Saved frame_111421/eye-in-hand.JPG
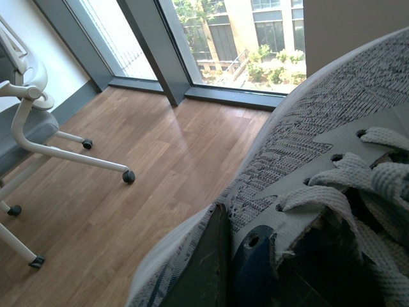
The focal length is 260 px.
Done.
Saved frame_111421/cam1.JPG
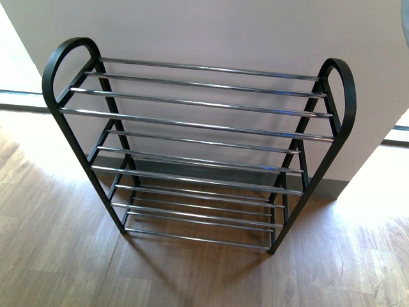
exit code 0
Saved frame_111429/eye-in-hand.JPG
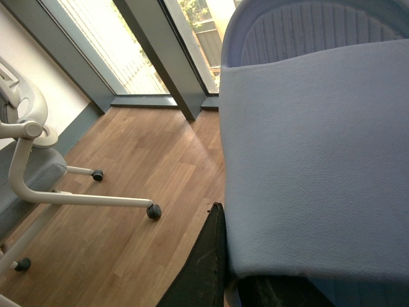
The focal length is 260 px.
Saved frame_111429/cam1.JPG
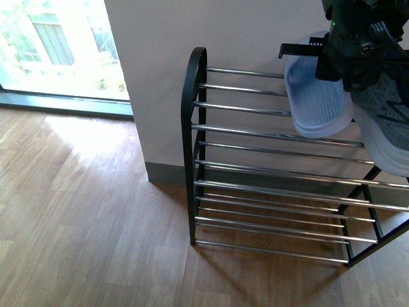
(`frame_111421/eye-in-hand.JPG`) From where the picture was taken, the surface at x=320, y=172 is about 84 mm away.
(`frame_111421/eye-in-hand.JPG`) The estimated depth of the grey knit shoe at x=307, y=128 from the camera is 104 mm.
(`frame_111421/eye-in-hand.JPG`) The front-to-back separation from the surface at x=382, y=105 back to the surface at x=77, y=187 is 1218 mm.
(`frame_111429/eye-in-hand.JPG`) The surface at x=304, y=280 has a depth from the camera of 57 mm.
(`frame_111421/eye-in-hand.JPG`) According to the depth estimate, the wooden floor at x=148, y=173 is 1200 mm from the camera.
